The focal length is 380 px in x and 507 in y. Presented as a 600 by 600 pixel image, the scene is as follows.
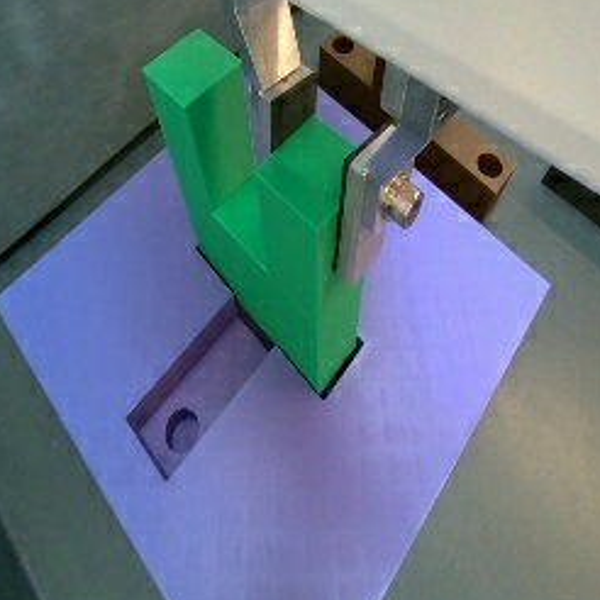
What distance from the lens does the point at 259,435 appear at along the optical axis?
19.0 centimetres

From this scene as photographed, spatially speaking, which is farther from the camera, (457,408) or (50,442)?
(50,442)

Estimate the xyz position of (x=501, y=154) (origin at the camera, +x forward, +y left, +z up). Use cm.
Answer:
(29.3, -15.4, 8.3)

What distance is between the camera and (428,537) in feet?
0.730

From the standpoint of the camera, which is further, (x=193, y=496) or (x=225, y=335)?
(x=225, y=335)

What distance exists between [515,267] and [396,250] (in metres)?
0.071

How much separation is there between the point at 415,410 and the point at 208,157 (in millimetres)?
137

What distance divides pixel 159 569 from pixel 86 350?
0.312 ft

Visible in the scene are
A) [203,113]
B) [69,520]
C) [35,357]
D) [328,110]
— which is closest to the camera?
[203,113]

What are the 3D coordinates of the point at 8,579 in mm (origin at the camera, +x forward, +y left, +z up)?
(201, 156, -112)

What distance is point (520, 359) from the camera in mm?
264

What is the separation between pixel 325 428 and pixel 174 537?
0.080m

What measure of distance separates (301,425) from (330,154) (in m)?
0.103

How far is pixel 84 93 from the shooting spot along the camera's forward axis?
0.301m

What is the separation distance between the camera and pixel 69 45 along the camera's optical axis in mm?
291

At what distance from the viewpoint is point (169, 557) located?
16.9cm

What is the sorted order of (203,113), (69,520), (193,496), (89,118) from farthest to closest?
(89,118) > (69,520) > (193,496) > (203,113)

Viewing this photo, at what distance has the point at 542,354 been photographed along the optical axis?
10.46 inches

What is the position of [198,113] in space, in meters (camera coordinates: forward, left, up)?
(0.156, 0.041, 0.057)

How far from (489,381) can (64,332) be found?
0.231 metres

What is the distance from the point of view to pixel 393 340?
0.687 ft

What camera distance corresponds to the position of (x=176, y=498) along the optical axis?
0.178 metres

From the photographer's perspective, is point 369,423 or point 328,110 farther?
point 328,110
